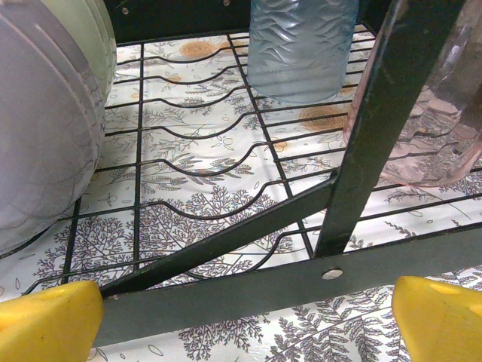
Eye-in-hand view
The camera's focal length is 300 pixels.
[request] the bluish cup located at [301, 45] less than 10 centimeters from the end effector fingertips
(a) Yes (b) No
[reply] (b)
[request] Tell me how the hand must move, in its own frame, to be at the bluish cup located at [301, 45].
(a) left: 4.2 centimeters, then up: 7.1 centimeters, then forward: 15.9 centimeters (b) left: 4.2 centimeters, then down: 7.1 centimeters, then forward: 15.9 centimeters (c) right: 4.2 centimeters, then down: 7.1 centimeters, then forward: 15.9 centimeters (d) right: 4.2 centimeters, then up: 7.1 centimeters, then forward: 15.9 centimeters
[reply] (d)
